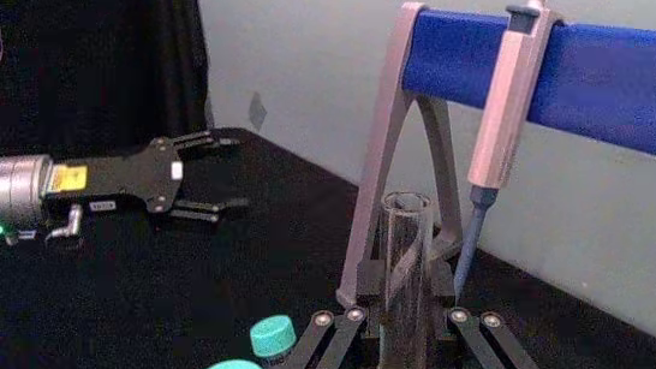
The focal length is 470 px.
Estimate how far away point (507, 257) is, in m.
0.51
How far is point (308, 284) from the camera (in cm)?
47.6
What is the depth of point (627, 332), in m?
0.41
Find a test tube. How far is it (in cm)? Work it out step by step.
Location: (401, 311)
Edges: (385, 281), (429, 281)
Apparent size = 429 − 385 = 44 px
Real size ≈ 1.3 cm
Distance from the camera = focal length × real size ÷ apparent size = 470 × 1.3 ÷ 44 = 13.9 cm
